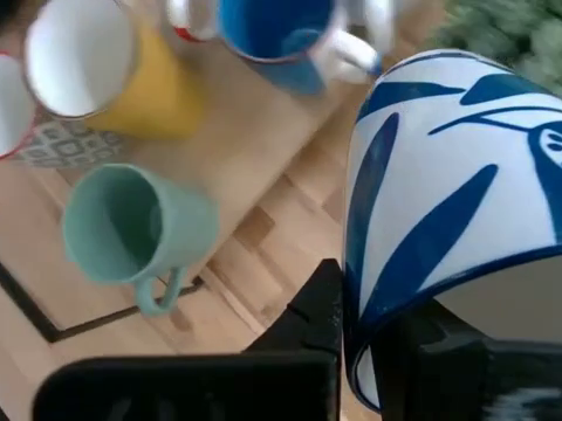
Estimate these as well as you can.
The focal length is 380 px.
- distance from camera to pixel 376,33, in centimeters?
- Looks like 27.2 centimeters.
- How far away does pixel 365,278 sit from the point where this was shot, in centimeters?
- It's roughly 8.1 centimeters from the lens.
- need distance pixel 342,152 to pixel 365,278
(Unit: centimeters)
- It's about 31.3 centimeters.
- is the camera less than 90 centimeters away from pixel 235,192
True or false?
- True
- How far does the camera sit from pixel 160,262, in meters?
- 0.290 meters or so.
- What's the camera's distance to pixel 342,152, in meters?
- I'd say 0.382 meters.
